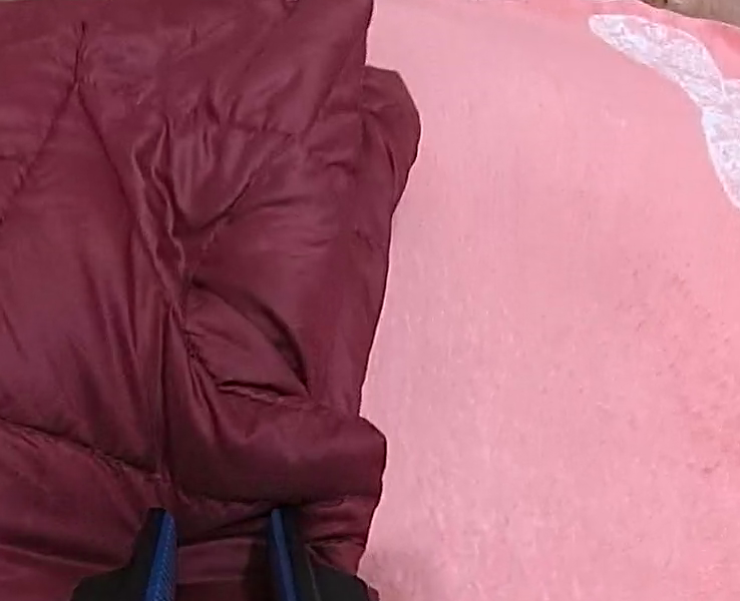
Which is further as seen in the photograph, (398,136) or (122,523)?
(398,136)

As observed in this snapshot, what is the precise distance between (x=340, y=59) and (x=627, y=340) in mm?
126

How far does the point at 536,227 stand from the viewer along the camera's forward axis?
23.5 cm

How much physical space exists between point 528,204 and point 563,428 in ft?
0.356

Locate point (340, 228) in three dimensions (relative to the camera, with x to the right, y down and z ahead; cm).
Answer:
(-0.6, -1.6, 13.9)

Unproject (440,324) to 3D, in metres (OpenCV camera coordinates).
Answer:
(0.023, 0.007, 0.196)

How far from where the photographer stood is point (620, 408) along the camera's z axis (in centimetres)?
17.3

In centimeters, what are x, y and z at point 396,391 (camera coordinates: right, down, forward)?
(0.8, 2.5, 17.4)

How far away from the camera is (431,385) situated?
0.176 meters

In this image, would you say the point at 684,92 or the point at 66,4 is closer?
the point at 66,4

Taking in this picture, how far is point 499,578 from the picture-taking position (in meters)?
0.130

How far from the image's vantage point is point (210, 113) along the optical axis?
0.466ft

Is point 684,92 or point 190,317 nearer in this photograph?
point 190,317

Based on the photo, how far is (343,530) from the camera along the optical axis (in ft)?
0.367

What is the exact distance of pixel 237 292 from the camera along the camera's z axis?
0.397 ft

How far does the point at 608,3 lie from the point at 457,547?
477 millimetres

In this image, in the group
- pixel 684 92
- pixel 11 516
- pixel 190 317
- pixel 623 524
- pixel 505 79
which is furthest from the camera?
pixel 684 92

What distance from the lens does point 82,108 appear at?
137 mm

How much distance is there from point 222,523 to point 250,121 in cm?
9.2

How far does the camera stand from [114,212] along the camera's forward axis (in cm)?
11.8

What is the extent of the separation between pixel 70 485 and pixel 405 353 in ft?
0.363

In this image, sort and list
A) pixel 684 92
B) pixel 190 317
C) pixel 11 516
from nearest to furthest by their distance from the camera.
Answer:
1. pixel 11 516
2. pixel 190 317
3. pixel 684 92

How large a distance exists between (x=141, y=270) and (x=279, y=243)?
1.15 inches
